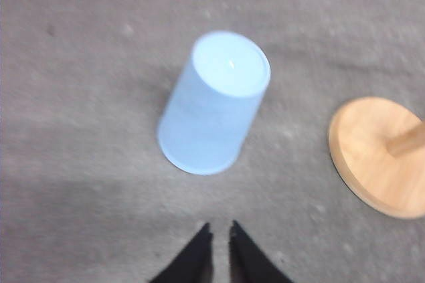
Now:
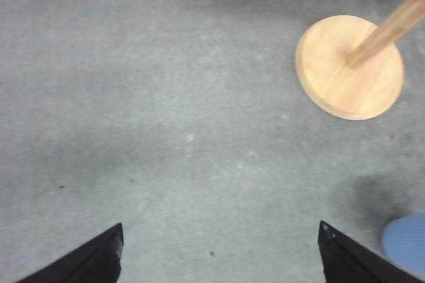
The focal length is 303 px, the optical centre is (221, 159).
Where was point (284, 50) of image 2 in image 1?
[316, 128]
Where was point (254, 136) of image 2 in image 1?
[284, 230]
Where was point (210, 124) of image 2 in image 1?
[228, 210]
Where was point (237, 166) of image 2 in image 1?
hidden
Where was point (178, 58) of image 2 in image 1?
hidden
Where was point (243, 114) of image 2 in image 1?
[270, 200]
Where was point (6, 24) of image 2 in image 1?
out of view
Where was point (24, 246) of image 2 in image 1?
out of view
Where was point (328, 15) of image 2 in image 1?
[360, 96]
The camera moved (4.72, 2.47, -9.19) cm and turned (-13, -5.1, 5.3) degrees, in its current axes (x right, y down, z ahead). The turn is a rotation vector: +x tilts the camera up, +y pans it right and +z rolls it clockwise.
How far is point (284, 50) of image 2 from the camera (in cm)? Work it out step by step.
Match in image 1: (316, 128)
Lens distortion: small
With the camera's turn undone = (316, 128) rotated by (13, 5.1, -5.3) degrees = (346, 42)
Parallax in x = 346 - 284 = 62 px
Pixels from centre = 346 - 221 = 125 px
Depth = (focal length * move right - pixels from centre * move ahead) / parallax = (303 * 4.72 - 125 * (-9.19)) / 62 = (1430.16 - (-1148.75)) / 62 = 2578.91 / 62 = 41.6 cm
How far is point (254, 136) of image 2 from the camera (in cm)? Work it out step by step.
Match in image 1: (284, 230)
Lens distortion: small
With the camera's turn undone = (284, 230) rotated by (13, 5.1, -5.3) degrees = (314, 154)
Parallax in x = 314 - 254 = 60 px
Pixels from centre = 314 - 221 = 93 px
Depth = (focal length * move right - pixels from centre * move ahead) / parallax = (303 * 4.72 - 93 * (-9.19)) / 60 = (1430.16 - (-854.67)) / 60 = 2284.83 / 60 = 38.1 cm
